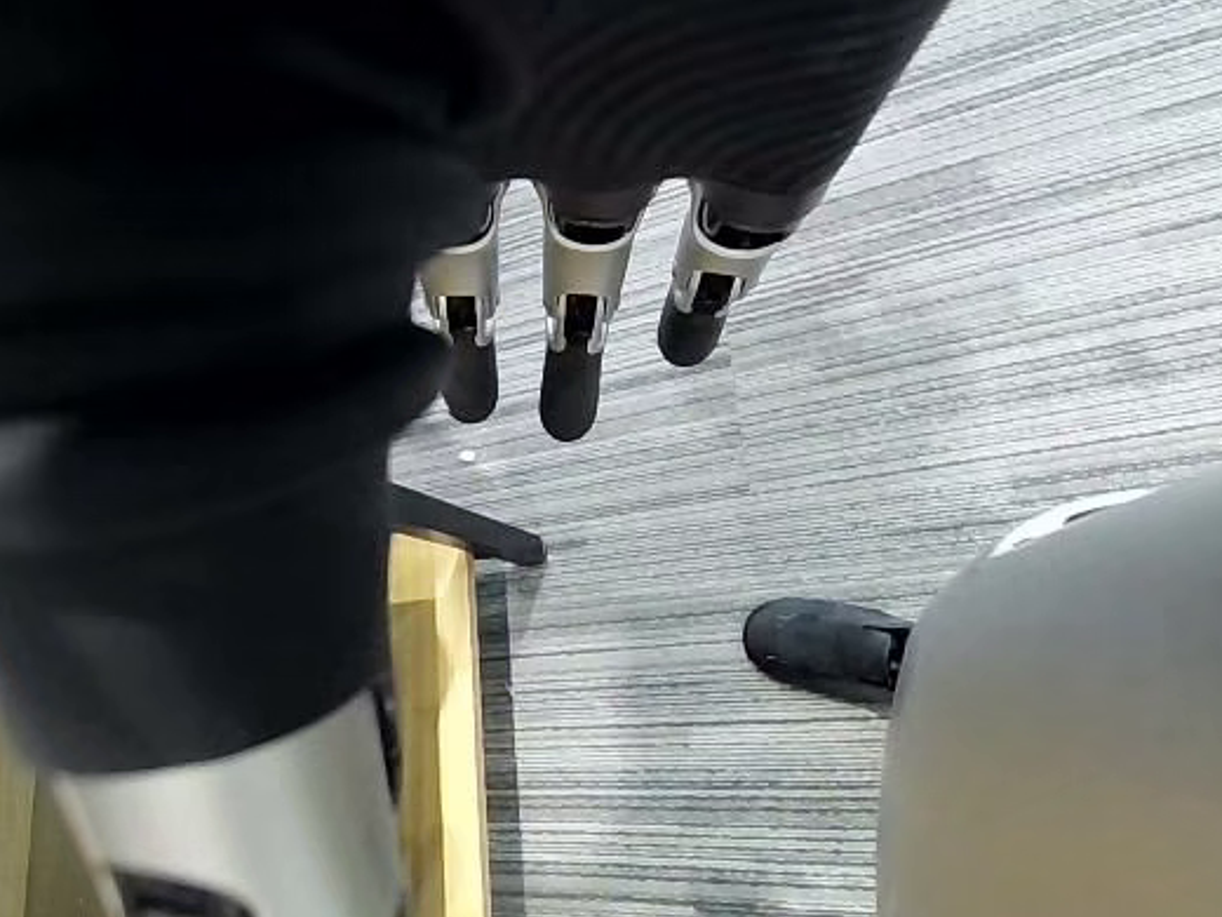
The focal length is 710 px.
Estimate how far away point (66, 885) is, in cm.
22.0
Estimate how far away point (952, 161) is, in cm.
56.2
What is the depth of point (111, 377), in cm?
4.3
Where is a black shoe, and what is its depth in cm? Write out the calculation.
Pixel: (837, 650)
Edge pixels: (814, 692), (833, 600)
Span in pixels = sqrt((833 - 814)**2 + (692 - 600)**2) = 94 px
Physical span ~ 6.8 cm
Distance from the camera = focal length * physical span / span in pixels = 710 * 6.8 / 94 = 51.4 cm
